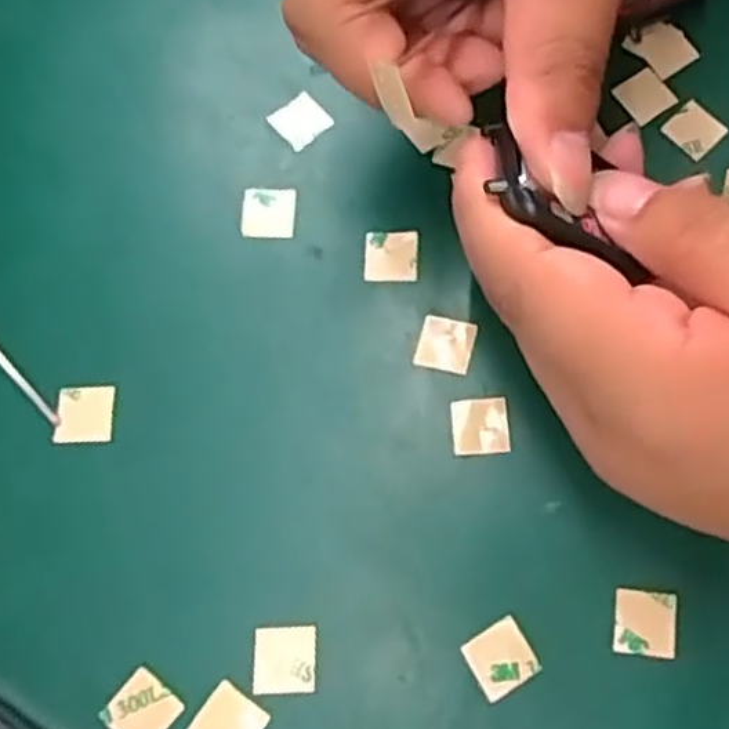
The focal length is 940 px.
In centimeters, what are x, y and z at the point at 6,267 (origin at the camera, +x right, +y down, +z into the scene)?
(-10.3, -2.9, 28.3)

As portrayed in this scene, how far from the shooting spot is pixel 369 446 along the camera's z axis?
25.9 centimetres

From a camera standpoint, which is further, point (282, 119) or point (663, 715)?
point (282, 119)

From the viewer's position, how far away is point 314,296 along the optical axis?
0.273 meters

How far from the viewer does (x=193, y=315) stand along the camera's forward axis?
0.908 ft

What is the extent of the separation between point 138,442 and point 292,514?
48 mm

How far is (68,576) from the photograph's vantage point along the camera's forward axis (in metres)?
0.260

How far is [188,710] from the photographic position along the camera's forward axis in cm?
24.8

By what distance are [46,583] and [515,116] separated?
0.170 meters

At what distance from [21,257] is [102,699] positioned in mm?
124

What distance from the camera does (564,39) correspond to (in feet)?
0.674

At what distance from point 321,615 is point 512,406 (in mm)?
74

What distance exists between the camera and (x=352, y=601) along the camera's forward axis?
0.249m

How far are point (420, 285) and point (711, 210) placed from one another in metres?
0.093

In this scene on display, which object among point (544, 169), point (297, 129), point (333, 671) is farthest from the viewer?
point (297, 129)

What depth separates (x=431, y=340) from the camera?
0.871ft

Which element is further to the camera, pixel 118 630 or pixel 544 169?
pixel 118 630

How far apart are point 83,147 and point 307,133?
0.223 feet

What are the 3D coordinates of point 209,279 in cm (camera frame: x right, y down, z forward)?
(-4.5, -2.5, 27.9)

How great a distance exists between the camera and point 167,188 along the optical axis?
287 mm

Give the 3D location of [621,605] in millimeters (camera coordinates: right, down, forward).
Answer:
(66, 62, 241)

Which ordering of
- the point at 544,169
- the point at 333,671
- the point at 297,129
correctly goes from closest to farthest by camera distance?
the point at 544,169 → the point at 333,671 → the point at 297,129

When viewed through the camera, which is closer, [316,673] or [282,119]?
[316,673]
